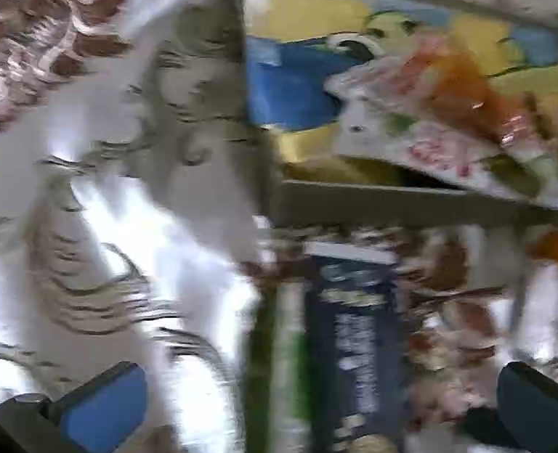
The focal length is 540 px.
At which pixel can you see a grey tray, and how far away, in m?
(462, 201), 0.303 m

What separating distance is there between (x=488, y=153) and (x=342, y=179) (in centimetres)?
12.6

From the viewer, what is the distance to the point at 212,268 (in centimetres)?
25.7

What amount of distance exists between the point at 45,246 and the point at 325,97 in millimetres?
226

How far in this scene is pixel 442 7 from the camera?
47.8cm

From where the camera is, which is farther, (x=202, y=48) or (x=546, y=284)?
(x=202, y=48)

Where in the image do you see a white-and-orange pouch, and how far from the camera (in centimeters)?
(433, 114), 38.2 centimeters

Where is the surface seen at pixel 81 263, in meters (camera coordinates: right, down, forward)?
(-0.082, 0.015, 0.215)

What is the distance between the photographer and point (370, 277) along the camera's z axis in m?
0.266

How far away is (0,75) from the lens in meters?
0.283

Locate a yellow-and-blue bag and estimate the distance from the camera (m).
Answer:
(302, 63), 0.392 m

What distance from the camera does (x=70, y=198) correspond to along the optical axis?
23.6cm

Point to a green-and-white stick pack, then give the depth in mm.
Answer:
(284, 390), 208 mm

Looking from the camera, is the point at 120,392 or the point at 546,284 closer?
the point at 120,392

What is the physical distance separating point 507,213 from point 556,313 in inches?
2.91

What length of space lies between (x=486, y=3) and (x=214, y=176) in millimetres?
391

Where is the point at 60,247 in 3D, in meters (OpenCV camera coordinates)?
(-0.093, 0.008, 0.218)

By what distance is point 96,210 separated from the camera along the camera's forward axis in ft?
0.786

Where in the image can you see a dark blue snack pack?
(360, 382)

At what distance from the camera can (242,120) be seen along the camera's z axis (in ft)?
1.126

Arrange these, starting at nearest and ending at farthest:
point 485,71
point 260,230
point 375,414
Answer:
point 375,414, point 260,230, point 485,71

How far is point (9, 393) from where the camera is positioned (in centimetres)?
17.1
